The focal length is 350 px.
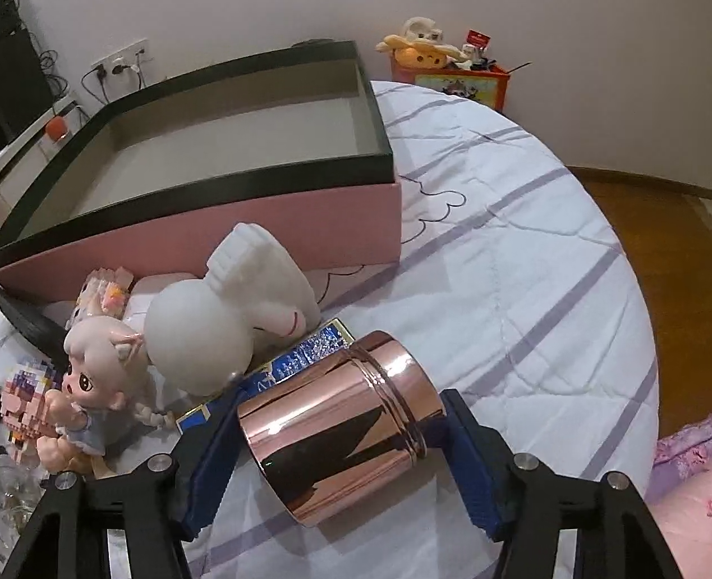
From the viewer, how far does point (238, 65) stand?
27.2 centimetres

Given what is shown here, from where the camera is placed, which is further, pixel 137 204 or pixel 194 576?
pixel 137 204

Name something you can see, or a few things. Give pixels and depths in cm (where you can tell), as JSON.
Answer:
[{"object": "rose-gold metal canister", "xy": [339, 428], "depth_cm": 8.9}, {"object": "pink box", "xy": [212, 237]}, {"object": "blue card", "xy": [301, 366]}]

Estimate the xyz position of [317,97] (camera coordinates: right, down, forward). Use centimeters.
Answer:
(-3.6, -18.8, 30.0)

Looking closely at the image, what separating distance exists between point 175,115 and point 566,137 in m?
1.514

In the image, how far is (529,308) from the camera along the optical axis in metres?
0.146

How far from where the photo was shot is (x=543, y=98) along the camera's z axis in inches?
41.85

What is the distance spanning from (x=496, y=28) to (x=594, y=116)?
622 millimetres

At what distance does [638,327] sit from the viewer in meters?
0.134

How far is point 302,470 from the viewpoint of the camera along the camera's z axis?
8.4cm

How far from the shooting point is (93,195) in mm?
248

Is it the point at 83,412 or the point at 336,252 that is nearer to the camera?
the point at 83,412

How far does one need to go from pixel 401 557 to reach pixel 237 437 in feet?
0.226

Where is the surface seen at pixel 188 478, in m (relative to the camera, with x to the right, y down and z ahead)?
(-0.040, 0.045, 0.067)

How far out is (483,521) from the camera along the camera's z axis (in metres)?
0.066

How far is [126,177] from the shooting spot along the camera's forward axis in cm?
25.4

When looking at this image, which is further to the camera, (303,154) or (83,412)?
(303,154)
